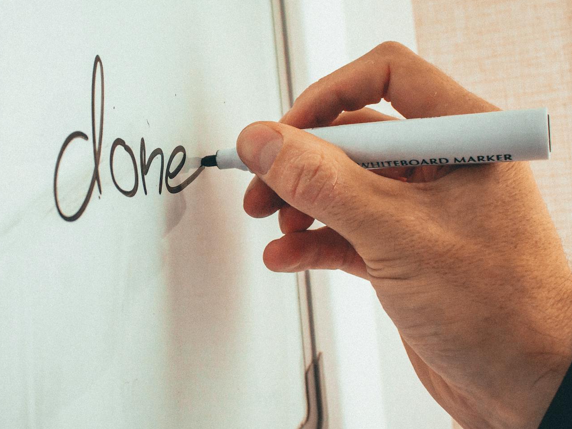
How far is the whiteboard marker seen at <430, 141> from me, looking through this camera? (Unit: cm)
20 cm.
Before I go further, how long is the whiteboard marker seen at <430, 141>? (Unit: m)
0.11 m.
